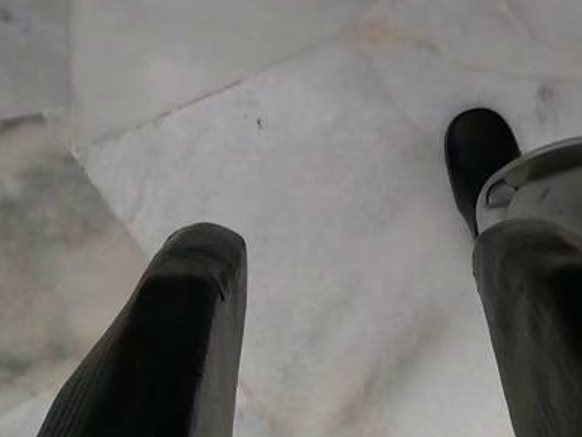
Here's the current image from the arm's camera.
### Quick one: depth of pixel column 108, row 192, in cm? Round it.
68 centimetres.

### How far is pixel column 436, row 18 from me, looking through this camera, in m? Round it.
0.59 metres.

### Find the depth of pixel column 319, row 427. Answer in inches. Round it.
26 inches.

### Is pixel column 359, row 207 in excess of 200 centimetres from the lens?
No.

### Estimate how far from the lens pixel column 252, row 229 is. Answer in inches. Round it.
26 inches.

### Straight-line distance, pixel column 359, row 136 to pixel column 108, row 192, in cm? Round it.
28 centimetres.

